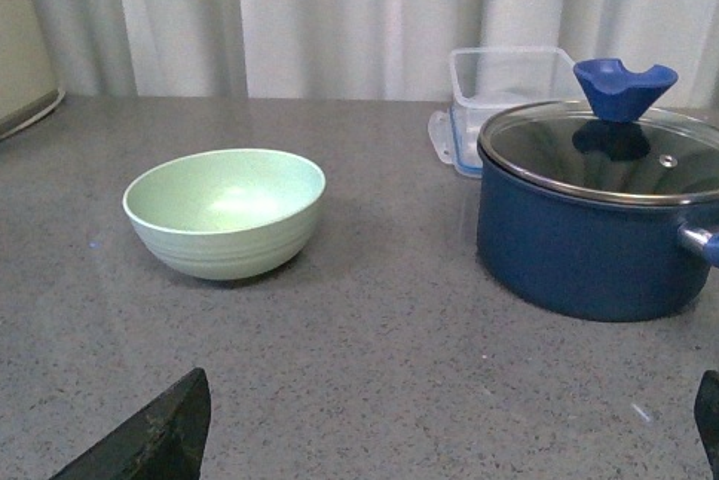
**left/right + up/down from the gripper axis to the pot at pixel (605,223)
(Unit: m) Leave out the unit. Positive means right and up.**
(0.109, -0.080)

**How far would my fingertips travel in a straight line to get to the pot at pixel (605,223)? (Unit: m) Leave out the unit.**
0.253

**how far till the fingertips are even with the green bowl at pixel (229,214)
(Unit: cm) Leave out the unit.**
33.9

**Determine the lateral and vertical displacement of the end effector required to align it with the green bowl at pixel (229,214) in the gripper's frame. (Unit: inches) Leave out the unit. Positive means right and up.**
(-5.4, -5.4)

